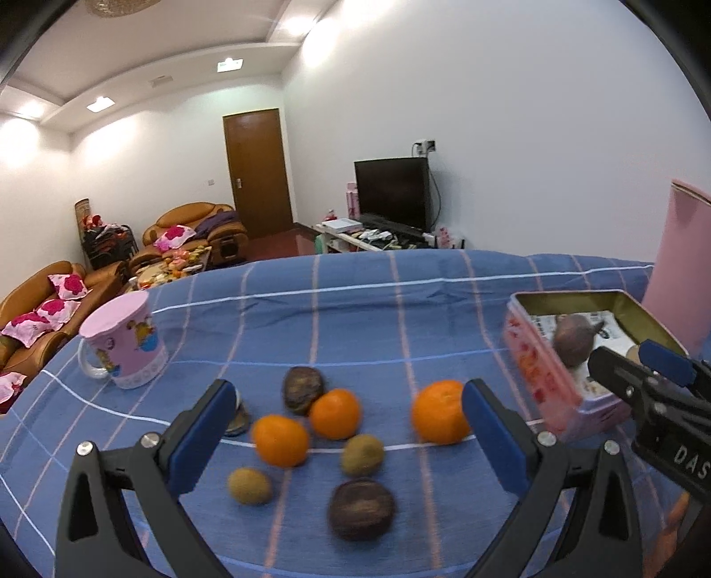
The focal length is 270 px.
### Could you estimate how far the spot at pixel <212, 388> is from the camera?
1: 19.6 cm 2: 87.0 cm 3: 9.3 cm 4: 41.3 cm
3

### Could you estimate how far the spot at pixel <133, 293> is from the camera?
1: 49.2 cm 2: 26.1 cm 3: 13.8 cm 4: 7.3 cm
2

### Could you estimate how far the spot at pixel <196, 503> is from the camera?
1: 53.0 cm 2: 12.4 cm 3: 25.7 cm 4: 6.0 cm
2

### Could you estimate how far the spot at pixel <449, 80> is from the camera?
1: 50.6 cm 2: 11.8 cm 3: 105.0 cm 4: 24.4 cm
3

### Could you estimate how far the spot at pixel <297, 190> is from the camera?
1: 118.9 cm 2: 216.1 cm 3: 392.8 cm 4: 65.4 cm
3

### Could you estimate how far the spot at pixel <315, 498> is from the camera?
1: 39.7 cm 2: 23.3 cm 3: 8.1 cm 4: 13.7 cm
4

